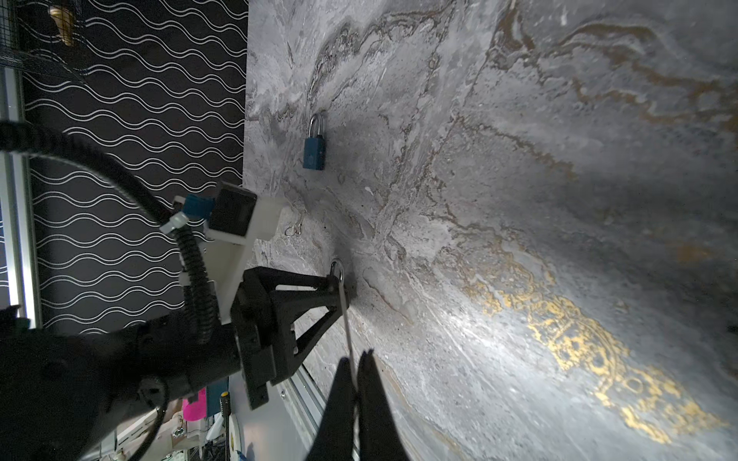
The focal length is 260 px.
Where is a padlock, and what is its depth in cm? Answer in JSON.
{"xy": [313, 156], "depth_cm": 30.4}
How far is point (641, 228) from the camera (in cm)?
10.2
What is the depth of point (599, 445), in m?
0.112
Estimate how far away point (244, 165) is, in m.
0.631
